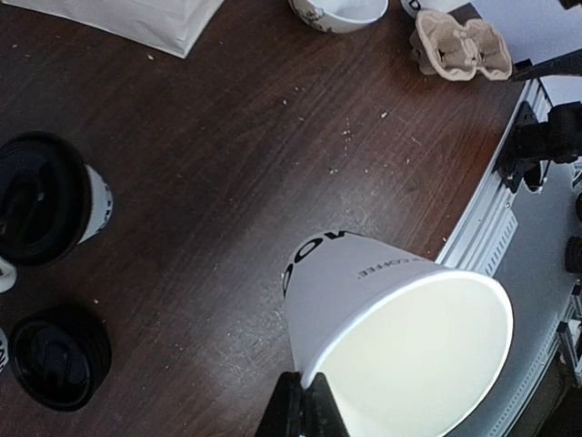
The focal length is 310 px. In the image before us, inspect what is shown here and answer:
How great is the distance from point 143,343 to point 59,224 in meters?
0.17

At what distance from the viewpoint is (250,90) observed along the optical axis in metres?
0.29

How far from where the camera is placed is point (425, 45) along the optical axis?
31.4cm

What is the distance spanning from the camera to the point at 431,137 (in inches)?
14.66

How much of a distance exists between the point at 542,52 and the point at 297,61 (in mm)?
556

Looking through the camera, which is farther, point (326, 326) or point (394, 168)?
point (394, 168)

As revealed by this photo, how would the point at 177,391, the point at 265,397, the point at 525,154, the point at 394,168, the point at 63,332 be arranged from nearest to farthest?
the point at 63,332
the point at 177,391
the point at 265,397
the point at 394,168
the point at 525,154

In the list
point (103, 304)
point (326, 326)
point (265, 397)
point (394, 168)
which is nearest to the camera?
point (326, 326)

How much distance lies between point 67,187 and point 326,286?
0.16m

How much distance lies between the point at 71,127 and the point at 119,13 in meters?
0.12

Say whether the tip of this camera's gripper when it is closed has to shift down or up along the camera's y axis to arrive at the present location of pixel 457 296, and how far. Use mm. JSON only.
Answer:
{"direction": "up", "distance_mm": 24}

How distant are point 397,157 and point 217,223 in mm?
225

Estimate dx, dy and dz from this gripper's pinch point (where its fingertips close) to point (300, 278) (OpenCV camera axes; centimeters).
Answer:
(-0.1, -3.0, 4.6)

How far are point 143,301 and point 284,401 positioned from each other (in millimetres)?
247

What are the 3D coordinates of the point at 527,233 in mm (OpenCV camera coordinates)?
(424, 11, 459)

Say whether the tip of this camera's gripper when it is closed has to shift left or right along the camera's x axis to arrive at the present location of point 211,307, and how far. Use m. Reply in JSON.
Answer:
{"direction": "left", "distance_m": 0.089}

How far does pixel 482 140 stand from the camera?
0.41m

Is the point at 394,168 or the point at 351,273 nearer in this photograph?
the point at 351,273

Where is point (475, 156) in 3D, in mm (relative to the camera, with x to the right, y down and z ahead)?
(267, -108, 404)

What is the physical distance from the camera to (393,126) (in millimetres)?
351

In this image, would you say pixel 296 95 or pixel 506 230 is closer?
pixel 296 95

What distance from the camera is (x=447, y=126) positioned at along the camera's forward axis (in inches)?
15.06

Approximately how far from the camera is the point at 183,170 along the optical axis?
10.89 inches

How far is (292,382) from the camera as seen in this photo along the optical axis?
82mm

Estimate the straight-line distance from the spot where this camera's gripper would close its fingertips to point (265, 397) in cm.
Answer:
26.4

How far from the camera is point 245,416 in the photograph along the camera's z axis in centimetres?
30.6

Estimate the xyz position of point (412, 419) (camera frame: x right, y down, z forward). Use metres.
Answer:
(0.050, 0.084, 0.111)
